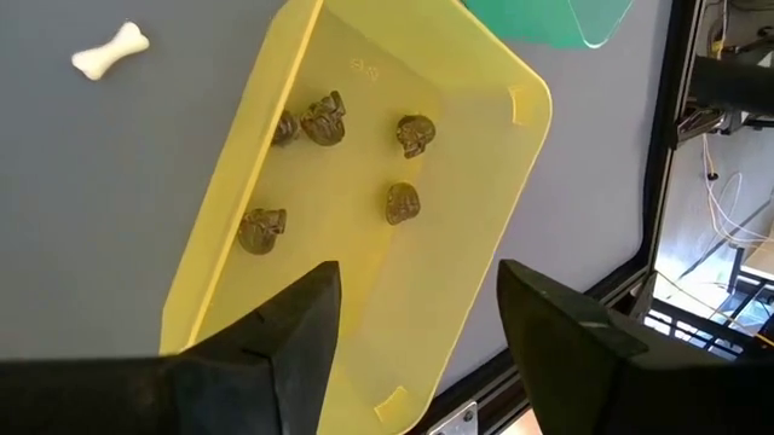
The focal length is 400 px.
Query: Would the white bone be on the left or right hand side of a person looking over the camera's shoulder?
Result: left
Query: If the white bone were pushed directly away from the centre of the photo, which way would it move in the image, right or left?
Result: left
